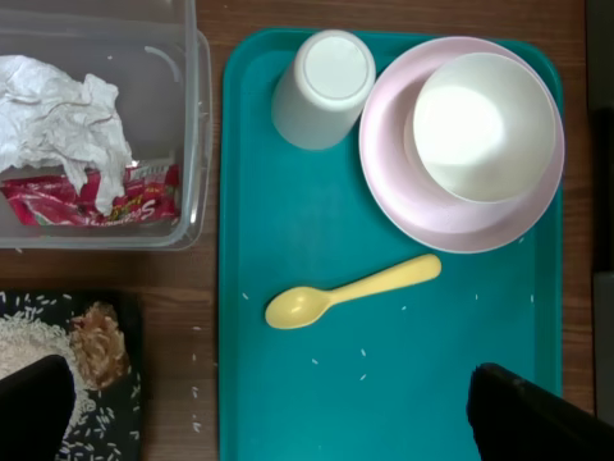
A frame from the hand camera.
**Question:** Say the depth of pixel (564, 170).
A) 79.1 cm B) 41.2 cm C) 152.1 cm
**Answer:** B) 41.2 cm

**Question:** Find the real distance, not the image one, between pixel (282, 215) and pixel (608, 197).
A) 31.6 cm B) 46.3 cm
**Answer:** A) 31.6 cm

**Question:** Give the depth of pixel (137, 87) relative to the camera.
A) 33.8 cm B) 17.3 cm C) 8.9 cm
**Answer:** A) 33.8 cm

**Question:** If you measured from the camera, how much farther would pixel (608, 197) be than pixel (42, 23)?
A) 9.5 cm B) 4.9 cm
**Answer:** A) 9.5 cm

**Question:** Work out how far pixel (564, 170) is from pixel (137, 87).
A) 39.8 cm B) 27.1 cm
**Answer:** A) 39.8 cm

**Question:** Depth of pixel (282, 215) from the viewer?
A) 36.2 cm B) 16.9 cm
**Answer:** A) 36.2 cm

**Question:** Straight-line distance, pixel (197, 74) to pixel (319, 59)?
A) 20.3 cm B) 12.0 cm
**Answer:** B) 12.0 cm

